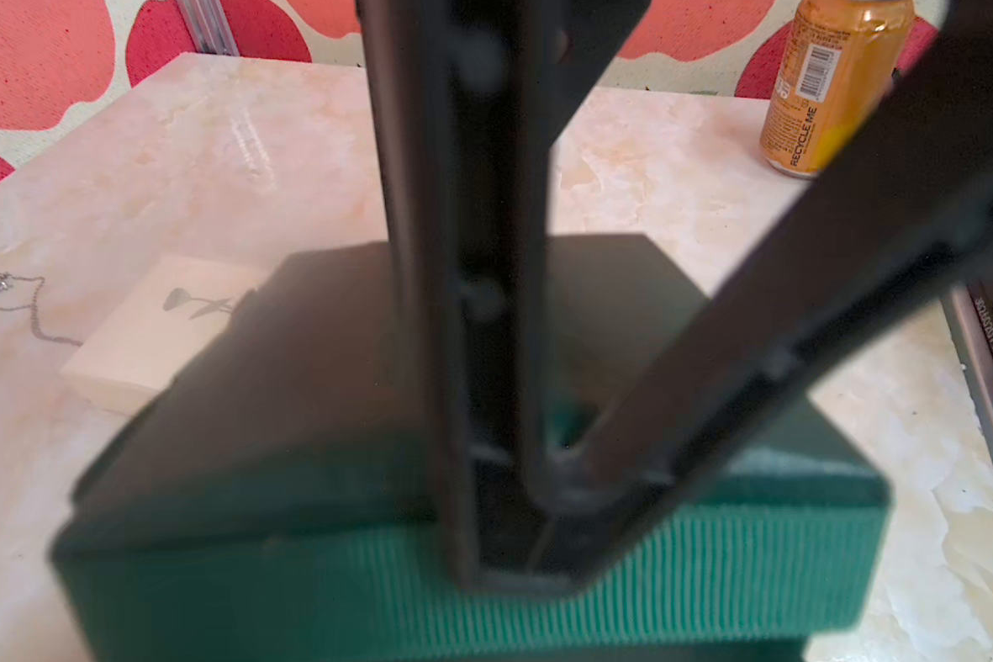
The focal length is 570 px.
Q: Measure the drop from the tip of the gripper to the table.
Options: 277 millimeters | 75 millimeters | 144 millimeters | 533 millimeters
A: 144 millimeters
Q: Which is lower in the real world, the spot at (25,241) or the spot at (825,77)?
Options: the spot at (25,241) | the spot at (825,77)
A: the spot at (25,241)
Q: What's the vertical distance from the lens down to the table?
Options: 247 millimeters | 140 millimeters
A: 247 millimeters
